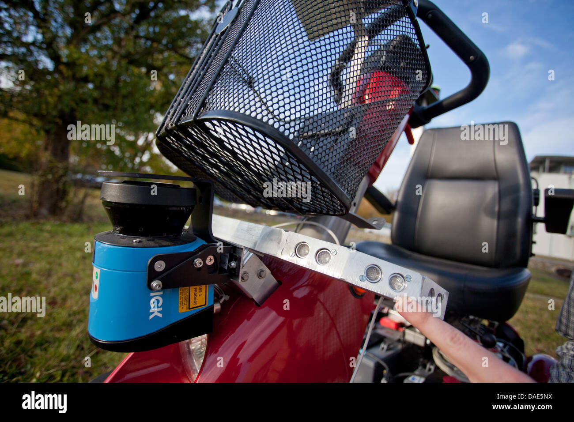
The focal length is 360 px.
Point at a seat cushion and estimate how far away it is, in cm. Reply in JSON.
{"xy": [461, 281], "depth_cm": 87.2}
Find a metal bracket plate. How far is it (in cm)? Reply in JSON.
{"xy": [333, 261], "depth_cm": 43.9}
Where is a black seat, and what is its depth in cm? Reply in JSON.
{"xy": [466, 220], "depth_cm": 114.4}
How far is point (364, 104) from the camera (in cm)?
45.7
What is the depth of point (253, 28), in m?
0.459
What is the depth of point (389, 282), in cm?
41.8
